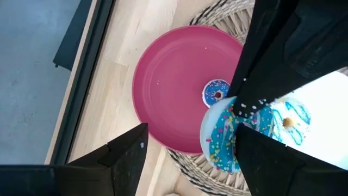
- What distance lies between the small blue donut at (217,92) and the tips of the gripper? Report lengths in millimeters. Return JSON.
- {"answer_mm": 178}
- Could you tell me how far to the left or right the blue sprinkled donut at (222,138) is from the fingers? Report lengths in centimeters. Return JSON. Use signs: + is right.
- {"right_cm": 1.7}
